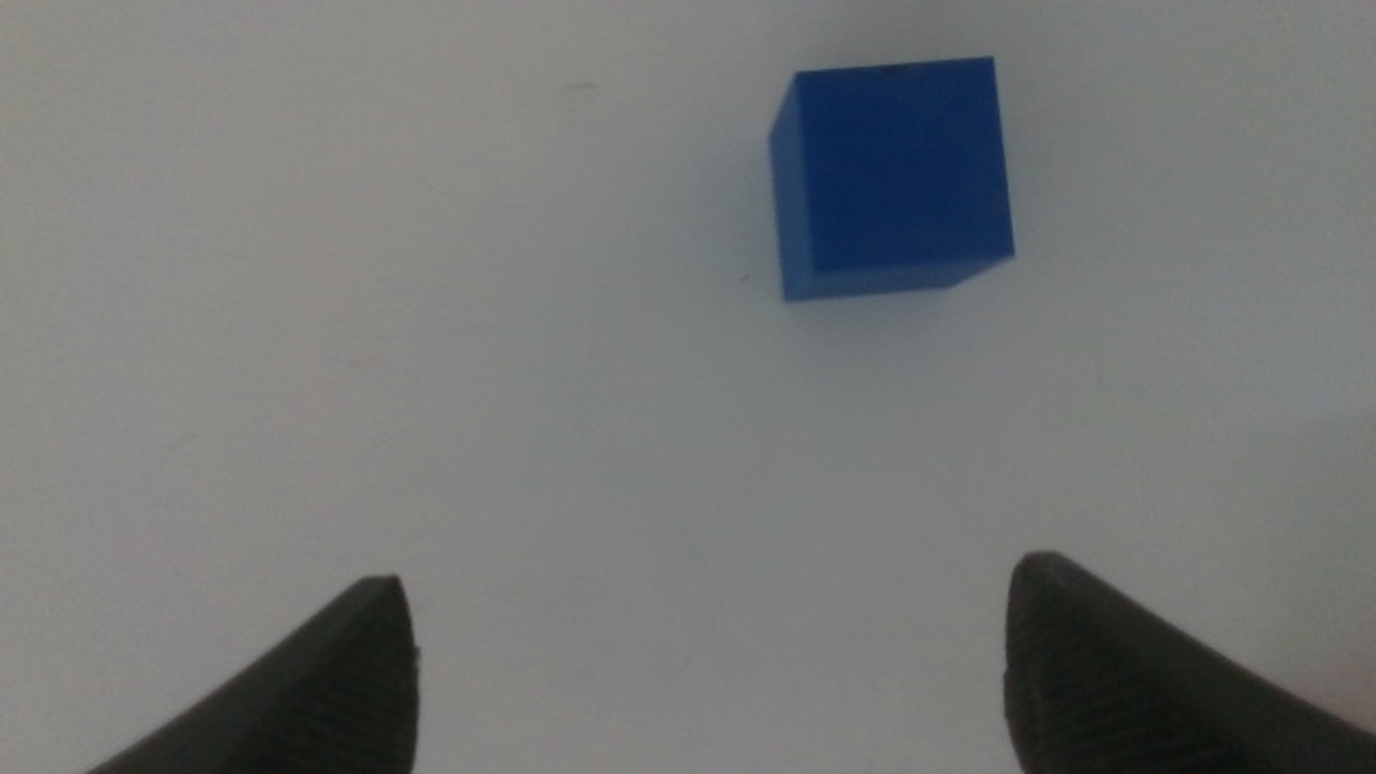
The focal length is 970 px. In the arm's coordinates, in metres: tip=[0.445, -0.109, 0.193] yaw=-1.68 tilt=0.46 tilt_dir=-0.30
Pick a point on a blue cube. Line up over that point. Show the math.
Blue cube: at (886, 138)
Going straight down, the gripper lands at: (656, 543)
Error right in the image ≈ 0.057 m
Error up in the image ≈ 0.101 m
Image right, in the arm's axes = (cos(yaw), sin(yaw)) = (cos(-1.68), sin(-1.68)) = (-0.109, -0.994)
Image up, in the arm's axes = (-sin(yaw), cos(yaw)) = (0.994, -0.109)
Move = error right · image right + error up · image up = 0.057 · (-0.109, -0.994) + 0.101 · (0.994, -0.109) = (0.094, -0.068) m
Goal = tip + move = (0.445, -0.109) + (0.094, -0.068) = (0.539, -0.177) m
Distance to move = √(0.094² + (-0.068)²) = 0.116 m
Lined up before moving (within 0.02 m)? 0.116 ≥ 0.02, so no
